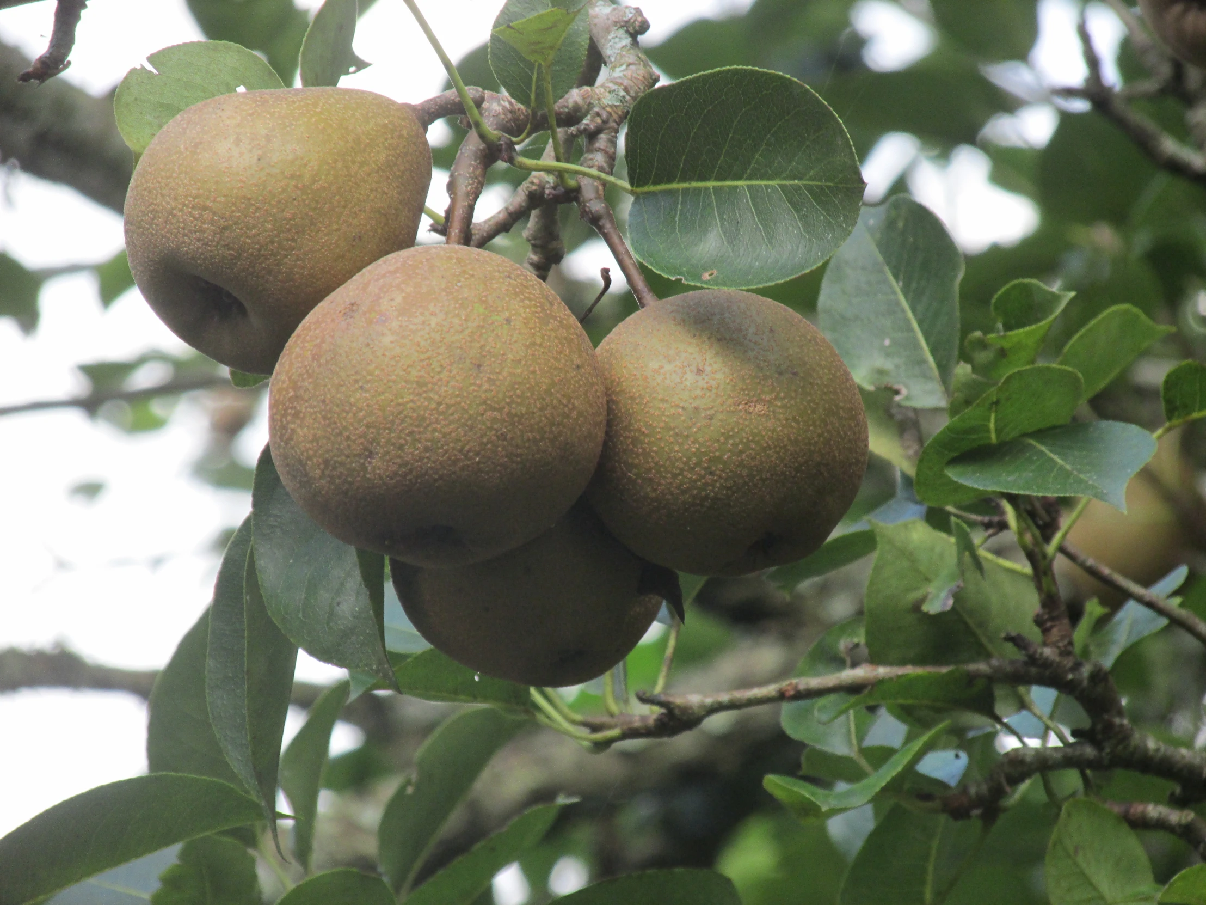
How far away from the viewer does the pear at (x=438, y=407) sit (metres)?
0.381 m
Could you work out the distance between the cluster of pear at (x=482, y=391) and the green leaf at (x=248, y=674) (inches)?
4.3 in
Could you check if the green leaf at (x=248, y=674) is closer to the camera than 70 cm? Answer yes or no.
yes
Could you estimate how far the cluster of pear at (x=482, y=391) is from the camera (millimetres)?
383 mm
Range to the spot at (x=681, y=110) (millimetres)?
433 mm
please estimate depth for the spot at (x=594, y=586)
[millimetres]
431 mm
